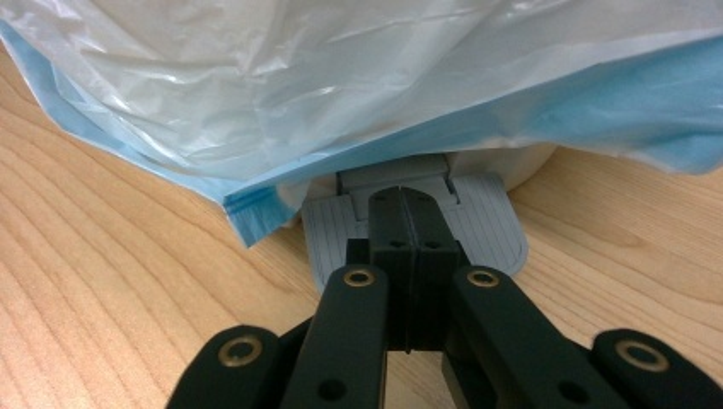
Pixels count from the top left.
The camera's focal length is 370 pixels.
Prompt: Distance from camera: which is greater, the point at (277, 319) or the point at (343, 278)?
Response: It would be the point at (277, 319).

Prompt: i need the depth for the point at (343, 69)
I need it in centimeters.
Response: About 7.2 cm.

Prompt: I'd like the distance from the camera to the point at (115, 183). I need it in centimeters.
Response: About 14.6 cm.

Prompt: At what distance from the camera does the point at (205, 154) appear (centimeters)?
Response: It's roughly 8.4 cm from the lens.

Prompt: Camera-to-point at (457, 287) range (centimeters)?
Response: I'd estimate 6.9 cm.

Prompt: Estimate the true distance between the point at (205, 154) and the point at (457, 287). I need it in centimeters.
Response: Just about 6.1 cm.

Prompt: How far is the point at (343, 69) to the point at (115, 183) (centimeters)?
Response: Close to 12.1 cm.

